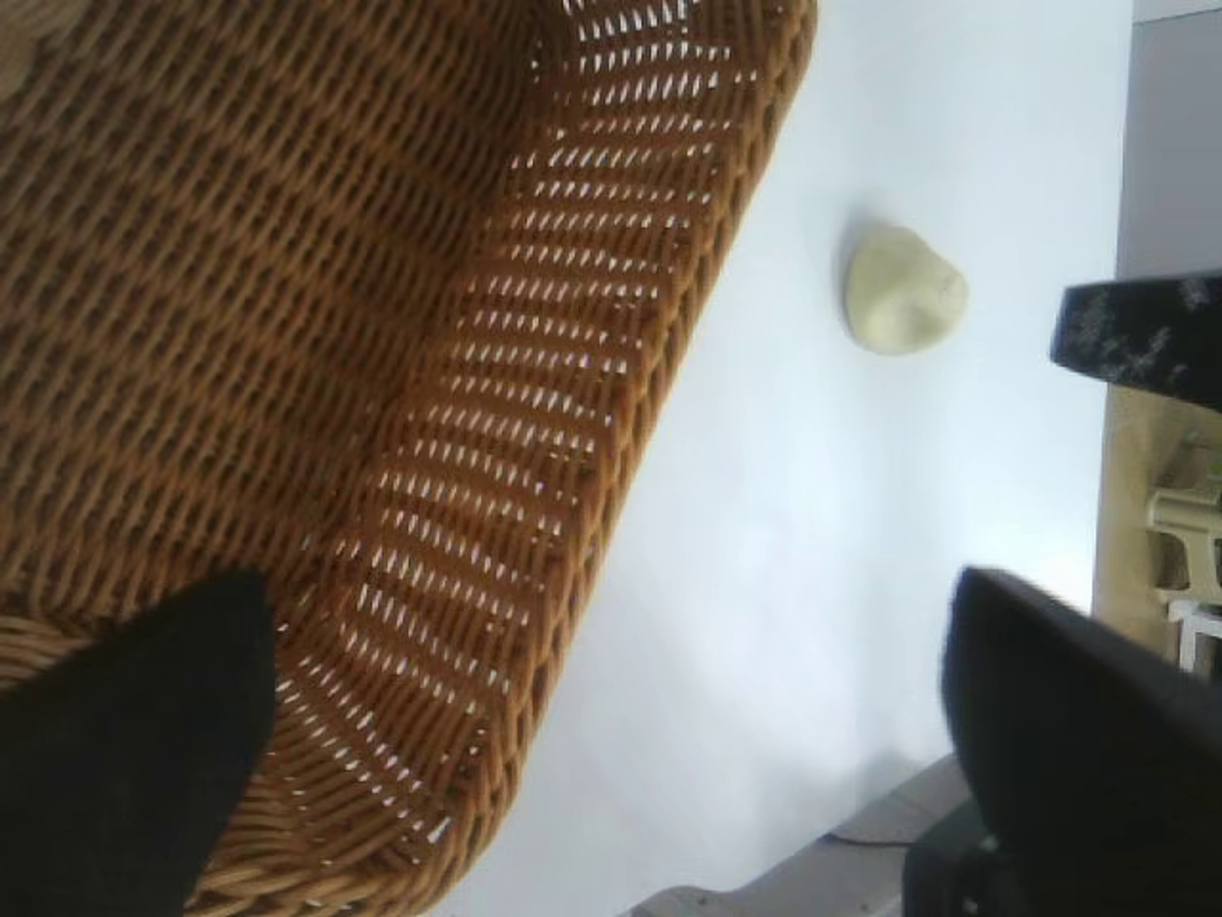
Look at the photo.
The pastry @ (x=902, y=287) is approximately 56 millimeters in width.
